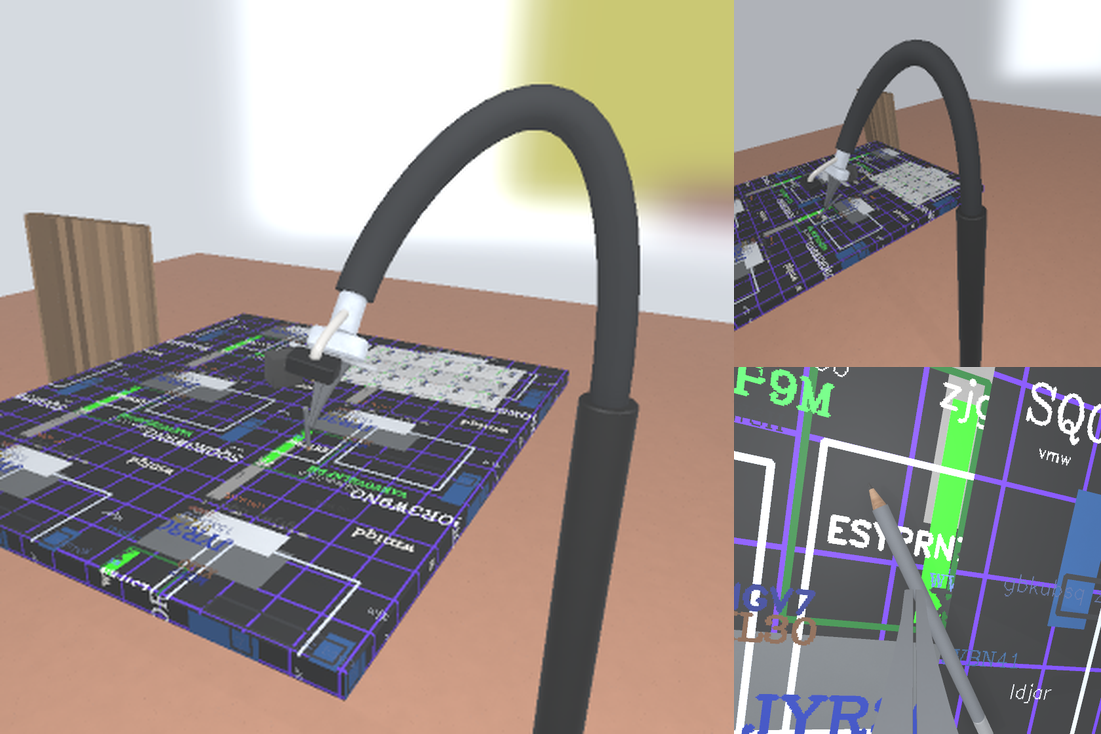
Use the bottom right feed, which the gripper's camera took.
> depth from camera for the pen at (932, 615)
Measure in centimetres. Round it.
It's about 11 centimetres away.
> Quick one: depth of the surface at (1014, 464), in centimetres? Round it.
It's about 11 centimetres away.
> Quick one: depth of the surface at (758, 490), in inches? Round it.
Close to 4 inches.
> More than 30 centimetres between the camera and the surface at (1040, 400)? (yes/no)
no
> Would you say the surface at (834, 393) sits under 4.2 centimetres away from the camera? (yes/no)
no
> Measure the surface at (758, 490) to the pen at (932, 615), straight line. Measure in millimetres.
It's about 93 millimetres.
